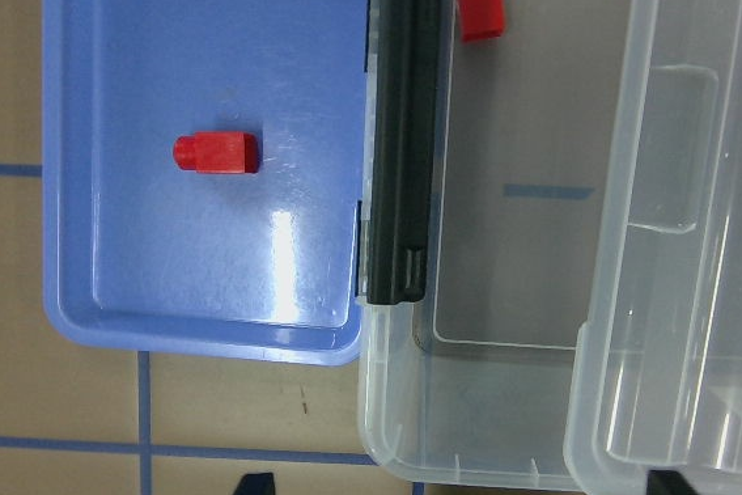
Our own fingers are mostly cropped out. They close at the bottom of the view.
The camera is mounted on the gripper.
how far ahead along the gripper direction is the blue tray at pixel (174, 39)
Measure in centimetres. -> Approximately 33.8 centimetres.
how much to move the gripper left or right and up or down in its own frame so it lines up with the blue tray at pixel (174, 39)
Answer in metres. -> Shift 0.204 metres left and 0.196 metres up.
